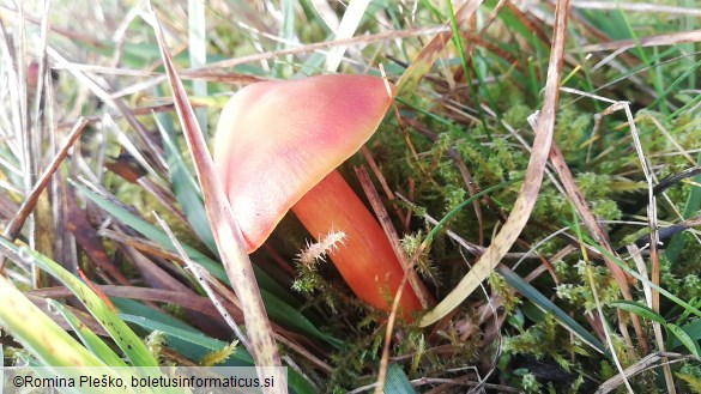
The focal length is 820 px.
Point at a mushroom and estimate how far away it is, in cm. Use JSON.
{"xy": [304, 174], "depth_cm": 16.7}
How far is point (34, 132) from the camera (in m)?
0.23
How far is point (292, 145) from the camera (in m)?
0.17
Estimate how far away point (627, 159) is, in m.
0.21
